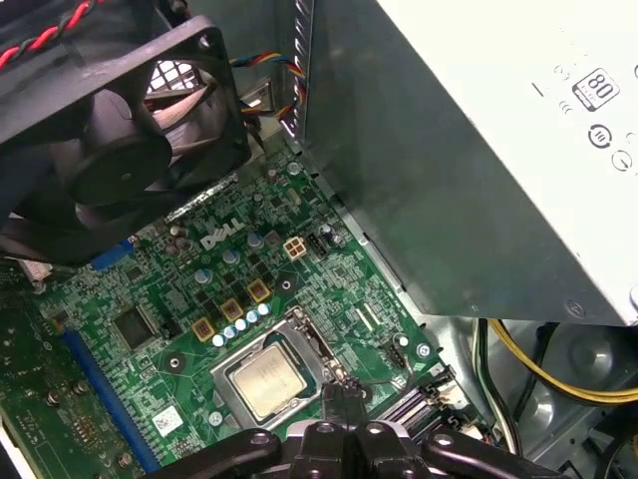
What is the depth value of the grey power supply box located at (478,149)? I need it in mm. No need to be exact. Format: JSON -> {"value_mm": 104}
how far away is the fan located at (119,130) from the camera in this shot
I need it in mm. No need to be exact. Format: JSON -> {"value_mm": 121}
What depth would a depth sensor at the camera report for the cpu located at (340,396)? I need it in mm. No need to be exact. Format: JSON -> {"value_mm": 139}
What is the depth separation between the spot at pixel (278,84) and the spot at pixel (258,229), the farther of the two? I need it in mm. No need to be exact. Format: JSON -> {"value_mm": 33}
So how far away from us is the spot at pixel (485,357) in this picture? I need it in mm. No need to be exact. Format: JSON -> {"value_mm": 223}
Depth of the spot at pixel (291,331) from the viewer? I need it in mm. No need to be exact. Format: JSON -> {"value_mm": 223}
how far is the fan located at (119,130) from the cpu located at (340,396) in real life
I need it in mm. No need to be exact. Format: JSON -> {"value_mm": 114}
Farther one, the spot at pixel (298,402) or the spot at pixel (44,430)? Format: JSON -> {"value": "spot at pixel (298,402)"}
